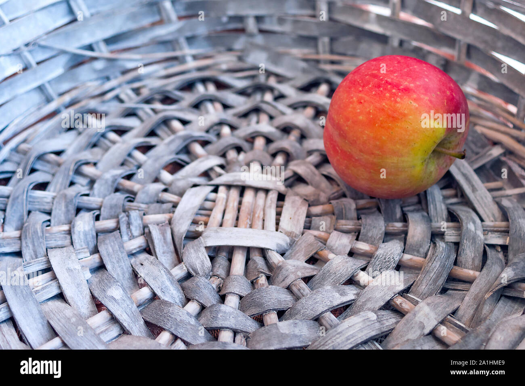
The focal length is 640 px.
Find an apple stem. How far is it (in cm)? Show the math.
Pixel: (451, 152)
Opposite edges: (433, 148), (464, 156)
Size in pixels = sqrt((464 - 433)**2 + (156 - 148)**2) = 32 px
Actual size ~ 1.6 cm
Distance from the camera = focal length * actual size / size in pixels = 640 * 1.6 / 32 = 32.0 cm
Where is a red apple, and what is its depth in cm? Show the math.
Pixel: (395, 126)
Opposite edges: (337, 174), (452, 79)
Size in pixels = sqrt((452 - 337)**2 + (174 - 79)**2) = 149 px
Actual size ~ 7.6 cm
Distance from the camera = focal length * actual size / size in pixels = 640 * 7.6 / 149 = 32.6 cm
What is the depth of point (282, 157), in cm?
38.8
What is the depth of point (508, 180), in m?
0.35
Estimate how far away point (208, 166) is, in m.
0.38
